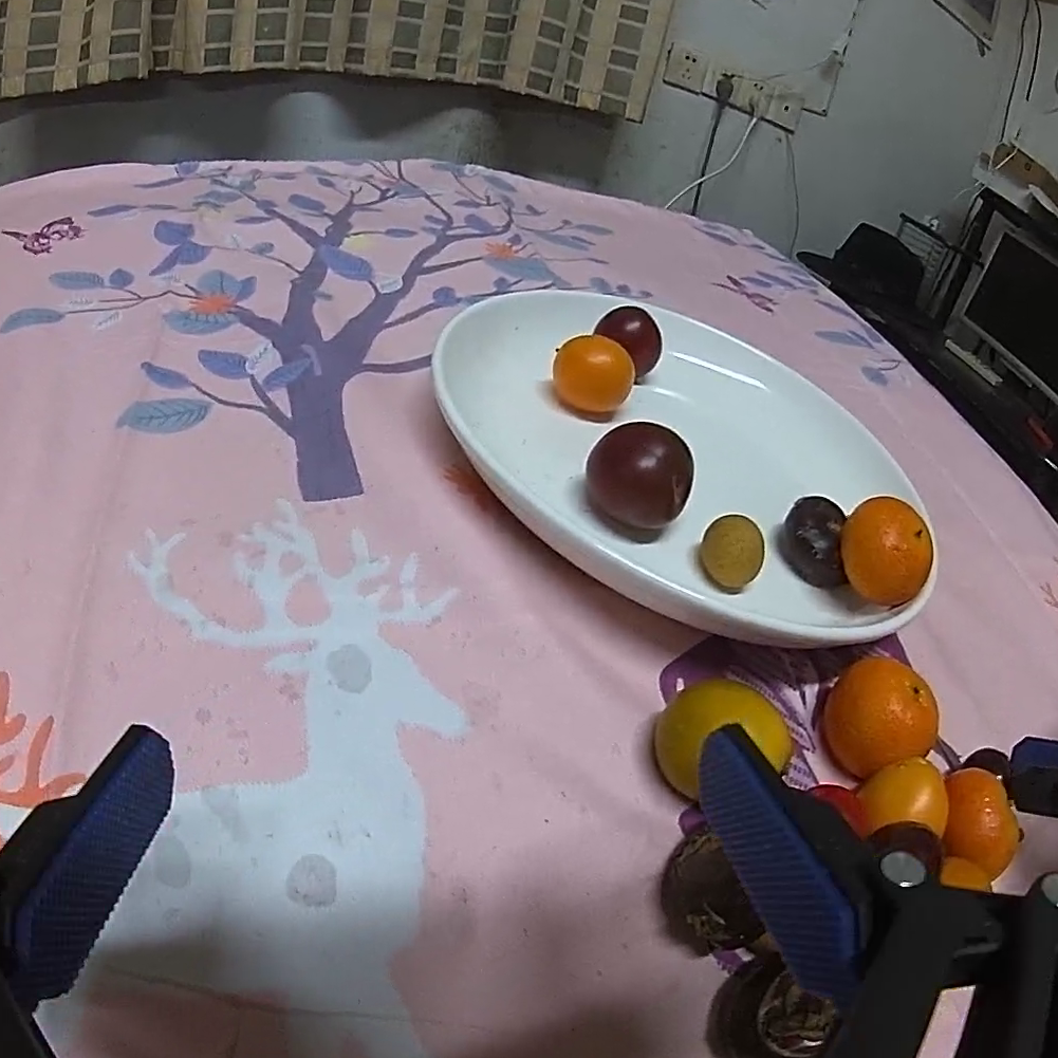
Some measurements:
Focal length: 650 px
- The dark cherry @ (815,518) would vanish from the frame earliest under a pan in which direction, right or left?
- left
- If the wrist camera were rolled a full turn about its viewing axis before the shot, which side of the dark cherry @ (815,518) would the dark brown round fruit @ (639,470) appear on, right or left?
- left
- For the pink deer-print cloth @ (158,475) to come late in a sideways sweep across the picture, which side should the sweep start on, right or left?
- right
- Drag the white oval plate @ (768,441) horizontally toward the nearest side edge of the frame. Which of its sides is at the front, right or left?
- right
